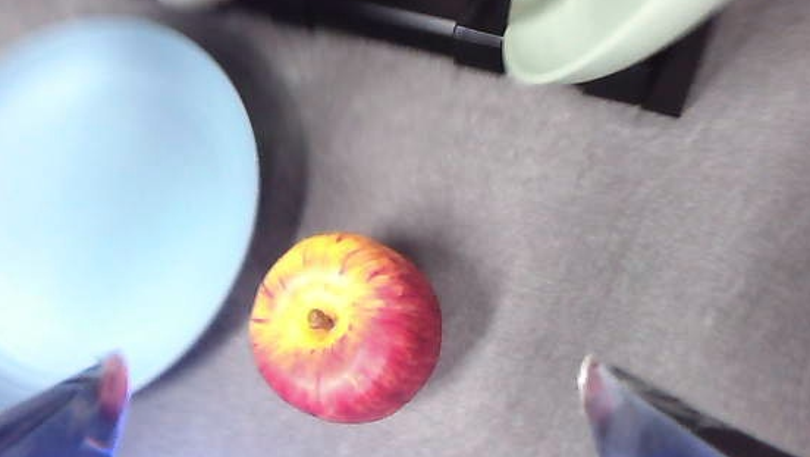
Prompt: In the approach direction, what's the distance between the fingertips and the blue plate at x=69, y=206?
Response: Looks like 211 millimeters.

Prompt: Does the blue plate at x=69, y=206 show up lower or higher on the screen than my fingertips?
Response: The blue plate at x=69, y=206 is higher in the image.

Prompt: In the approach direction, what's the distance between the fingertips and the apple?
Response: Looks like 85 millimeters.

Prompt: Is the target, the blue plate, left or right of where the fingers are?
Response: Left, no doubt.

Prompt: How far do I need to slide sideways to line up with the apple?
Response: Probably 5 millimeters left.

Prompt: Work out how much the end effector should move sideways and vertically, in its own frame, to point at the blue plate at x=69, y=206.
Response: Move the gripper 148 millimeters left and 32 millimeters down.

